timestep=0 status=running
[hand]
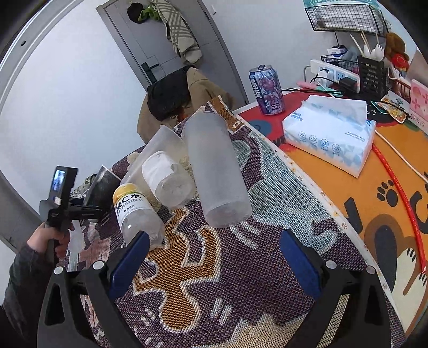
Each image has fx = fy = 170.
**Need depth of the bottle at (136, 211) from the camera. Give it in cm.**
The bottle at (136, 211) sits about 20.4 centimetres away.

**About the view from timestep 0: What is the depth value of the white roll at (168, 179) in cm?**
Depth: 22.7 centimetres.

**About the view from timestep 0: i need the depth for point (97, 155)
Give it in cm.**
149.4 centimetres.

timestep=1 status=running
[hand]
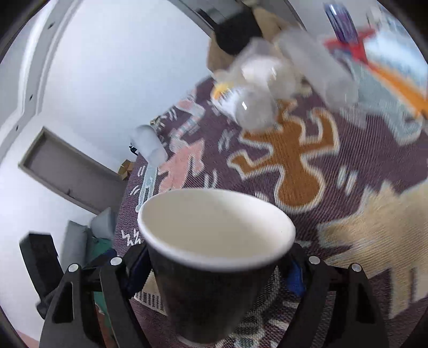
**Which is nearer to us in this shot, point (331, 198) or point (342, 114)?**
Point (331, 198), by the look of it.

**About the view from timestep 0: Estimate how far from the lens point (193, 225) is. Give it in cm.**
Depth: 22.8 centimetres.

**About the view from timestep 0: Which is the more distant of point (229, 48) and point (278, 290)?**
Point (229, 48), it's more distant.

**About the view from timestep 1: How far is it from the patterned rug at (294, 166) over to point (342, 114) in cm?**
I get 10.4 centimetres.

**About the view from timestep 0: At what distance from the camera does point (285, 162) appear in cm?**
I'd say 23.1 centimetres.

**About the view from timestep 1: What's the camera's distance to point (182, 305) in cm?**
Close to 6.8 centimetres.

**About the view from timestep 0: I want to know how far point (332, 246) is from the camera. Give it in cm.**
Somewhere near 12.7 centimetres.

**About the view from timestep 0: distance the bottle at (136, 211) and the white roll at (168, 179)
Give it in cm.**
They're about 6.4 centimetres apart.

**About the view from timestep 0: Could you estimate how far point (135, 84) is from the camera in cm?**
Around 122.9 centimetres.

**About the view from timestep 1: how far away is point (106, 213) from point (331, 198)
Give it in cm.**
Somewhere around 178.1 centimetres.

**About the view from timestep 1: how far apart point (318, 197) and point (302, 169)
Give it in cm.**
Around 4.0 centimetres.

